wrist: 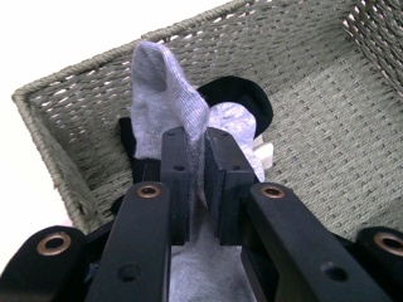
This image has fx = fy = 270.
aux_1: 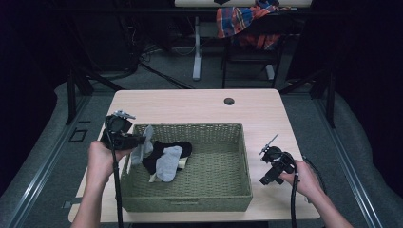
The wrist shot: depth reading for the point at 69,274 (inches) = 2.0
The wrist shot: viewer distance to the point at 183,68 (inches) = 9.9
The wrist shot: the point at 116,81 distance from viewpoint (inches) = 8.3
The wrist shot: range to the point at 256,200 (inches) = 2.9
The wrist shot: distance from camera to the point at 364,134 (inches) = 13.1
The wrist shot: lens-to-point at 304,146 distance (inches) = 12.3
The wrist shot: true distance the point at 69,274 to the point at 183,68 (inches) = 8.8
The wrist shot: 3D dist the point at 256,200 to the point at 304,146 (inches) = 10.2
